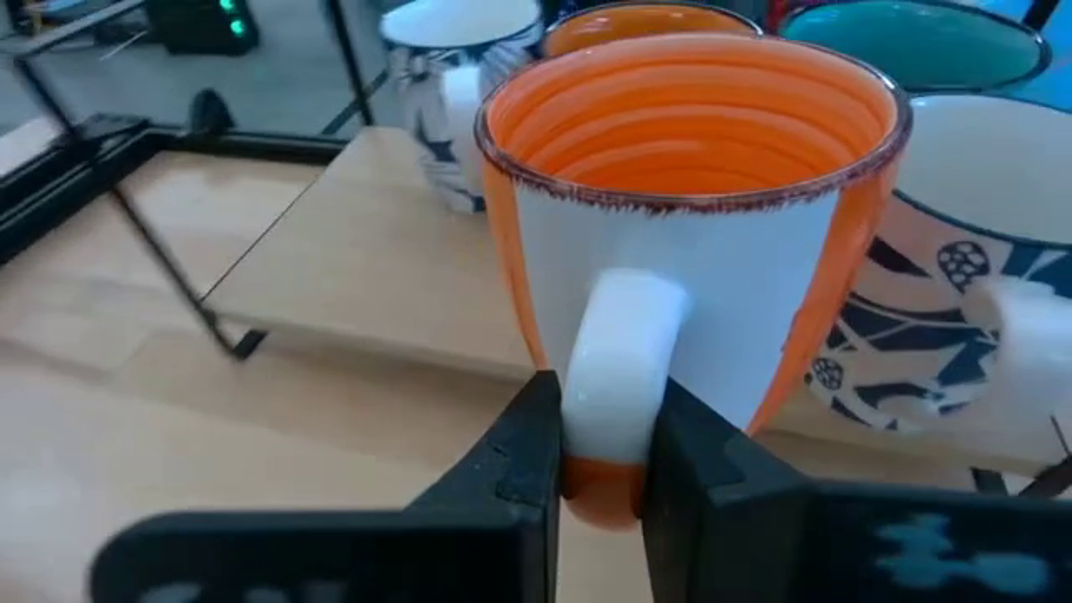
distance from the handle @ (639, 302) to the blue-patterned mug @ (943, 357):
14 cm
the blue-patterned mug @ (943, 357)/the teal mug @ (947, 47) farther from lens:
the teal mug
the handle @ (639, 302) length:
4 cm
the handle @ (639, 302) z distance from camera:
9 cm
